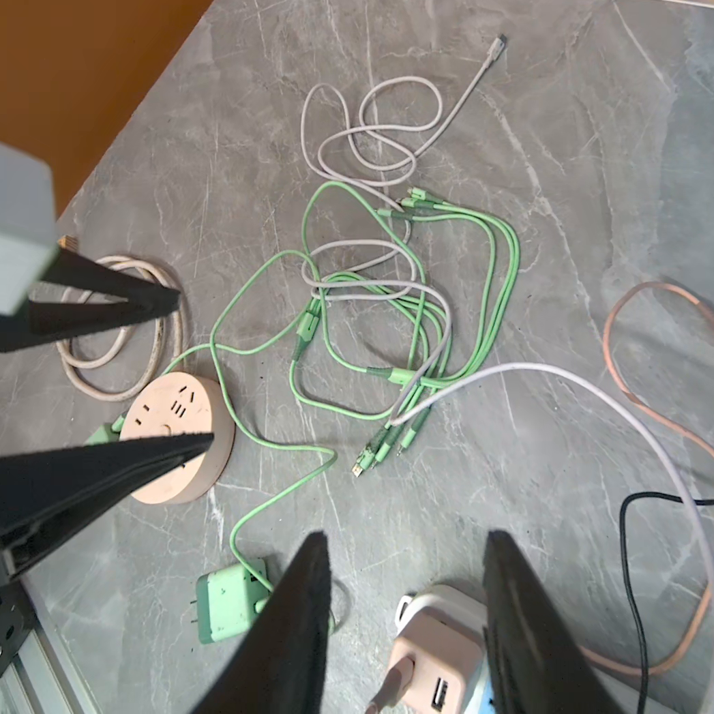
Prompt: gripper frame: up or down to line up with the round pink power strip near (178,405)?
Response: down

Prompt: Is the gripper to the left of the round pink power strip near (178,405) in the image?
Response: nope

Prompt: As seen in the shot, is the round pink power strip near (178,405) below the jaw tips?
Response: nope

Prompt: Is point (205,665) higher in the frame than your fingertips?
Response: nope

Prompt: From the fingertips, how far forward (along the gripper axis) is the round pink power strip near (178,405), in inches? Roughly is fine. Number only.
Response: 10

